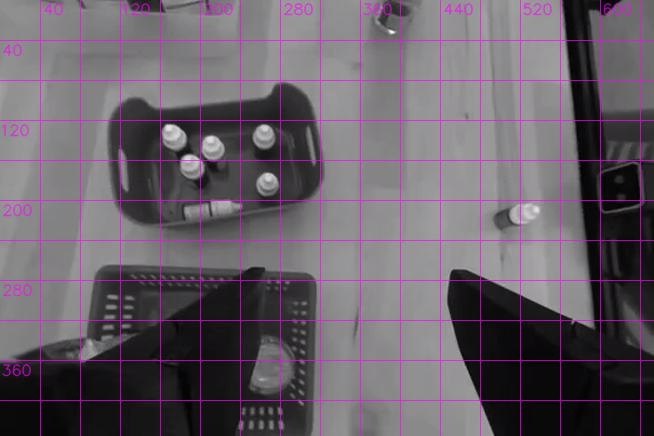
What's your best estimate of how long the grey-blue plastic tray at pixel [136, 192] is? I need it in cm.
Roughly 15.9 cm

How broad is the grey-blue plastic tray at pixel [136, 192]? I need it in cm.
Roughly 9.7 cm

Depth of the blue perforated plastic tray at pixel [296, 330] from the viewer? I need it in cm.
Roughly 31.8 cm

